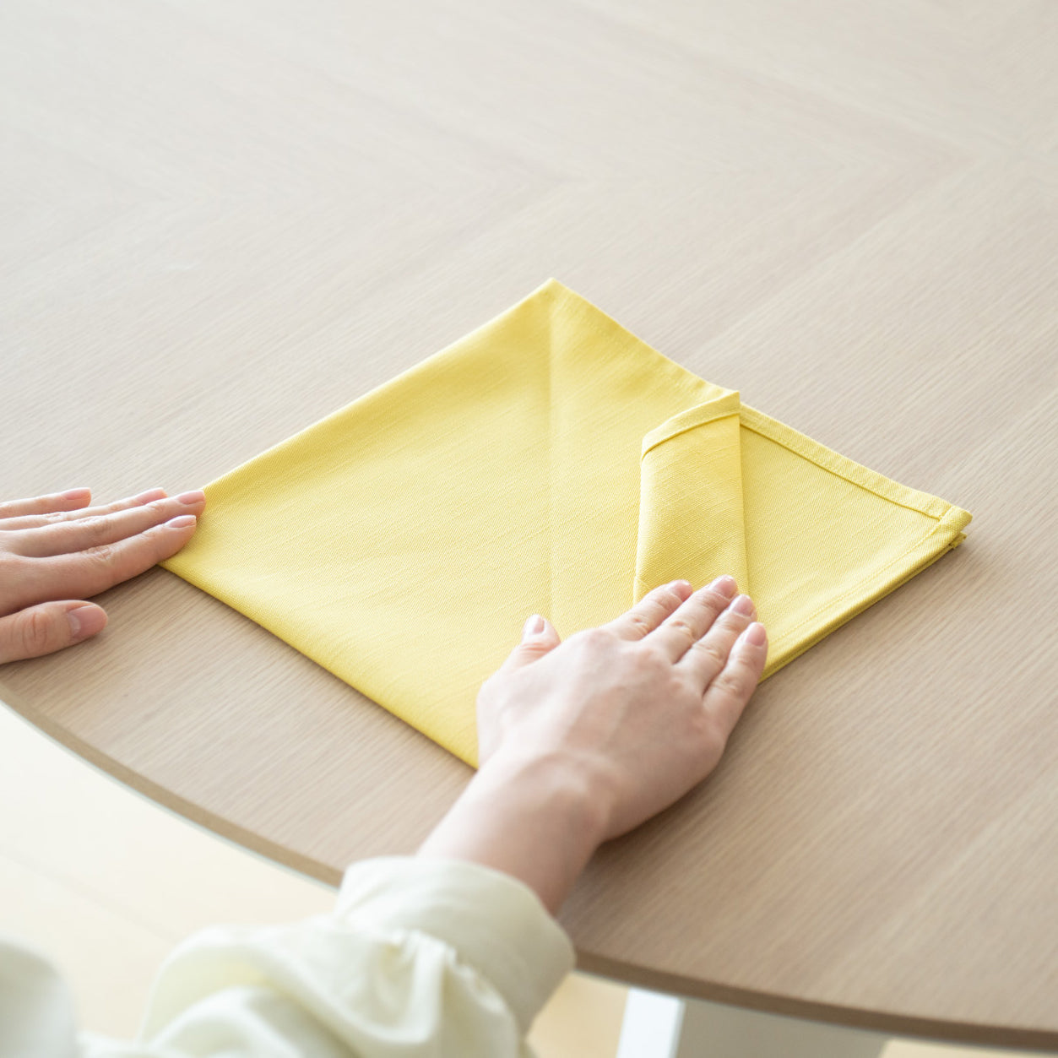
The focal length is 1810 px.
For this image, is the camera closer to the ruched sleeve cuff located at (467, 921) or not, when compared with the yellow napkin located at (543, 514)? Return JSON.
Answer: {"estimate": true}
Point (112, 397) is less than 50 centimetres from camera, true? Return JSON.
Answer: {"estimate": false}
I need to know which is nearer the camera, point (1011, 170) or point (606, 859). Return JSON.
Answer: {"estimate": "point (606, 859)"}
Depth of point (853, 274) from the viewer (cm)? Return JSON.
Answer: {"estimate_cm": 93.8}
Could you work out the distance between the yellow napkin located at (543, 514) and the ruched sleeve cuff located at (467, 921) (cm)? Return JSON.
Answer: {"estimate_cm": 22.0}
